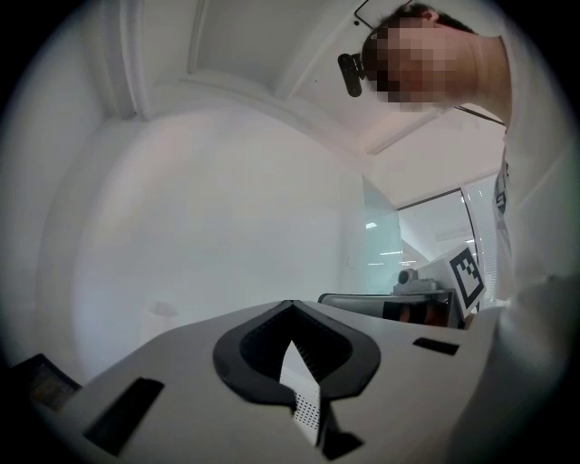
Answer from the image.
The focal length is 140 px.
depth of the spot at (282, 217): 861 mm.
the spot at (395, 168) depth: 1715 mm.
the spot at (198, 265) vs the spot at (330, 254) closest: The spot at (198, 265).
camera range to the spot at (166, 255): 534 mm.
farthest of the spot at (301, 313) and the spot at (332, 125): The spot at (332, 125).
